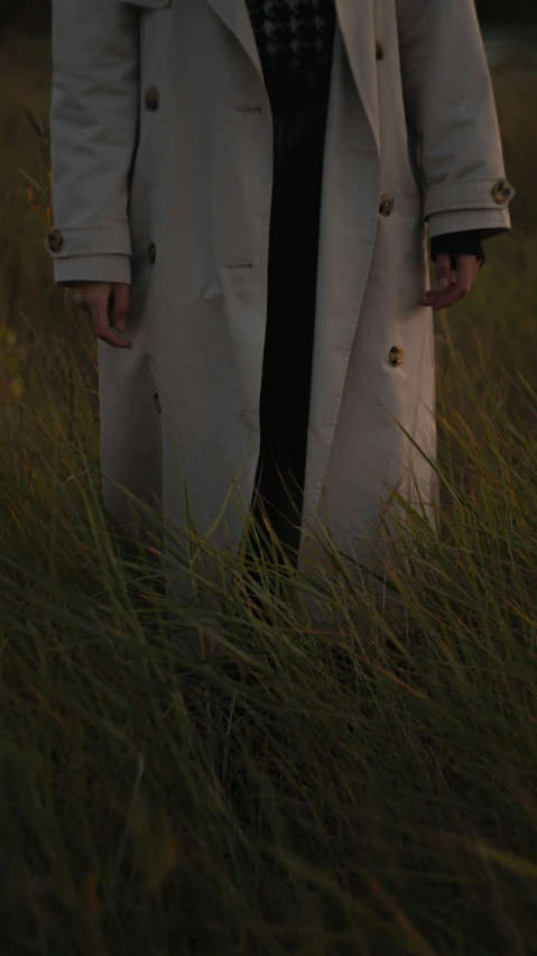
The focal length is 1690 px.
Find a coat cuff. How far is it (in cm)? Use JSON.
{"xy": [468, 195], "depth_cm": 294.4}
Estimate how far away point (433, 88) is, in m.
2.975
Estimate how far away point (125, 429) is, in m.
3.127
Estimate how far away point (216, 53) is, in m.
2.861
